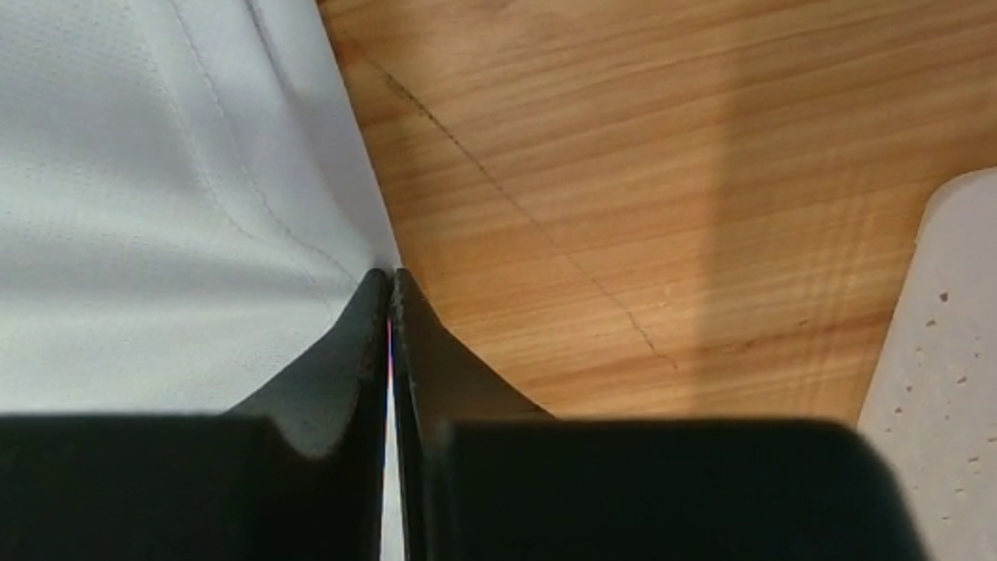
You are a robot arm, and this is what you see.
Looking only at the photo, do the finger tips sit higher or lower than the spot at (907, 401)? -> higher
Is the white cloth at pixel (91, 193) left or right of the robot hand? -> left
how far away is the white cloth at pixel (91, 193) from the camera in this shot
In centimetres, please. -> 13.5
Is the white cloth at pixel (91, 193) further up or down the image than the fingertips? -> up
